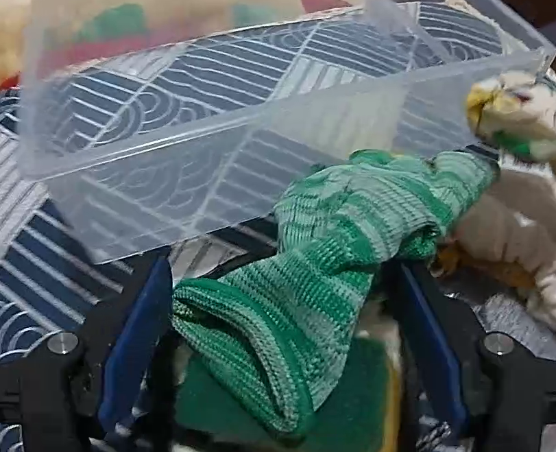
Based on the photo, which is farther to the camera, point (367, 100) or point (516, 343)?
point (367, 100)

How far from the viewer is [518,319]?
150mm

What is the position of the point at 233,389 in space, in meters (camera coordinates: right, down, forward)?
(-0.011, 0.042, 0.101)

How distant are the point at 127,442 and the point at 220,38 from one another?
25.0 centimetres

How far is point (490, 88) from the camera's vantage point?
12.2 centimetres

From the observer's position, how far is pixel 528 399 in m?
0.06

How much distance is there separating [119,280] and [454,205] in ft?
0.45

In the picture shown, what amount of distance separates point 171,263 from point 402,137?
0.390 feet

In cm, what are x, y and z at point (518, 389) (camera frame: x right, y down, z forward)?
(4.2, 3.1, 6.2)

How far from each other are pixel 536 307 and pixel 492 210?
47 millimetres

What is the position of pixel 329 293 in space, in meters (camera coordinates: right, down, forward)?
(0.012, 0.016, 0.099)

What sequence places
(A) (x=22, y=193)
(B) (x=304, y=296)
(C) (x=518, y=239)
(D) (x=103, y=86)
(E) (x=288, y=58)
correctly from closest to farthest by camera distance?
(B) (x=304, y=296), (C) (x=518, y=239), (A) (x=22, y=193), (D) (x=103, y=86), (E) (x=288, y=58)

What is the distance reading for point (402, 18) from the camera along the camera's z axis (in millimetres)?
282

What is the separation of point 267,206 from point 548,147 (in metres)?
0.12

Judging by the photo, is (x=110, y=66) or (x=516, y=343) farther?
(x=110, y=66)

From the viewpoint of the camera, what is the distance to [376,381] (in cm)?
10.9

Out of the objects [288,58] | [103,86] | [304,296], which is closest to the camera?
[304,296]

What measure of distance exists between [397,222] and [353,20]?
252 mm

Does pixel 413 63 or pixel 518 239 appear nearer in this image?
pixel 518 239

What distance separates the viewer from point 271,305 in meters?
0.10

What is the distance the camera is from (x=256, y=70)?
0.25m

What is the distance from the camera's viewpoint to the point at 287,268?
0.10m

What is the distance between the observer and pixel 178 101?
0.23 meters
